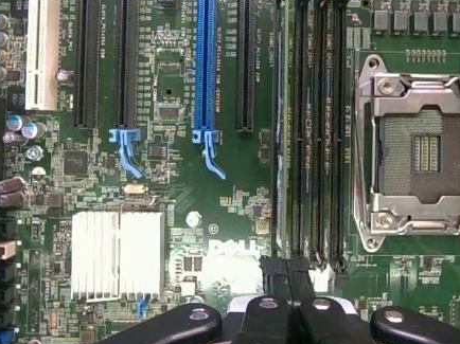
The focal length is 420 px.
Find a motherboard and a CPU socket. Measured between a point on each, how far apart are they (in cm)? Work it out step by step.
Motherboard: pixel (314, 64), depth ≈ 22.0 cm
CPU socket: pixel (427, 150), depth ≈ 21.9 cm
Difference in the image plane ≈ 7.5 cm
Depth difference = 22.0 - 21.9 = 0.1 cm
Total distance = √(difference in the image plane² + depth difference²) = √(7.5² + 0.1²) = 7.5 cm
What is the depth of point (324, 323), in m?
0.091
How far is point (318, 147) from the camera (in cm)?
21.8
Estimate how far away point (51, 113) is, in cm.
21.7
